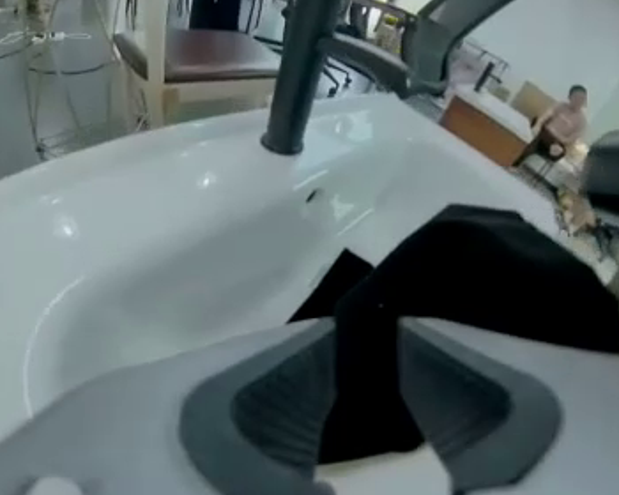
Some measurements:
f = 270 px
the point at (183, 52) camera range:
477 mm
farther object (the point at (147, 227) | the point at (538, 62)):
The point at (538, 62)
the point at (320, 137) camera range:
308 mm
the point at (600, 105) depth:
1743 mm
